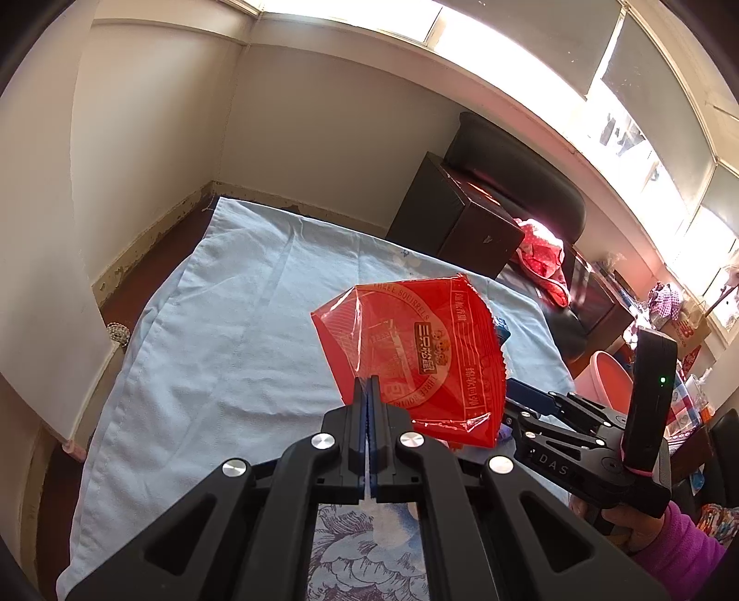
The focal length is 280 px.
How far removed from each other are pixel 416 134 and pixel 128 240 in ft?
4.013

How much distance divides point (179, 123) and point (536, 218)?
1.523 metres

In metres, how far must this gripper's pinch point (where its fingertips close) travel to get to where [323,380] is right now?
0.090

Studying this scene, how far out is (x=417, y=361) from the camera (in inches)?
5.33

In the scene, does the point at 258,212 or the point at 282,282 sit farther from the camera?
the point at 258,212

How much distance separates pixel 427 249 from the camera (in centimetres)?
76.4

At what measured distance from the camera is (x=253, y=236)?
28.2 cm

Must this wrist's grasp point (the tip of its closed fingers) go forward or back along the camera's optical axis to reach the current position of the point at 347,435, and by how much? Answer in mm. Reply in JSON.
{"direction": "back", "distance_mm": 47}

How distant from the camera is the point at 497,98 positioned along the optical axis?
2.870 ft

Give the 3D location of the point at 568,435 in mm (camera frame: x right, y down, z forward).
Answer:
(133, 80, 141)

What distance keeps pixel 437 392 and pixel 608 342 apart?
1.192m

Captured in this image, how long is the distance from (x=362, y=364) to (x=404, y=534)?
0.122 m

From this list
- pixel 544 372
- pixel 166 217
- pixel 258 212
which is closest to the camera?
pixel 258 212

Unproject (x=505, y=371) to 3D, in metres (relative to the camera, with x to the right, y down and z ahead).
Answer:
(0.071, 0.030, 0.133)

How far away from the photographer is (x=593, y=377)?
12.54 inches

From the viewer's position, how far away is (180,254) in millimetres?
893

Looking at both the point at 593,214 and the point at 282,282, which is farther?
the point at 593,214

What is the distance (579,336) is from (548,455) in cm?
98.7

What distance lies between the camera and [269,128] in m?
1.031

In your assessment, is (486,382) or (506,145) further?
(506,145)

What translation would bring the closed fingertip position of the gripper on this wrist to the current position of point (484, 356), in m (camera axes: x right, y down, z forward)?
(0.060, -0.013, 0.005)

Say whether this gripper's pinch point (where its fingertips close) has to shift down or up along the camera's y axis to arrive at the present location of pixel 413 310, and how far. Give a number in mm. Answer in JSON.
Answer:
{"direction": "up", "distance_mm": 37}

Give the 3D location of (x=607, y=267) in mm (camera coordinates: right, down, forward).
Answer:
(1659, -321, 1429)

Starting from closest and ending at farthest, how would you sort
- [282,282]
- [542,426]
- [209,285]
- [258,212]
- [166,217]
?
[542,426], [209,285], [282,282], [258,212], [166,217]

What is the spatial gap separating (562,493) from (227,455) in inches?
11.96

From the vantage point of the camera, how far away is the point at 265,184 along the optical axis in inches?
49.01

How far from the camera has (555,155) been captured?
39.90 inches
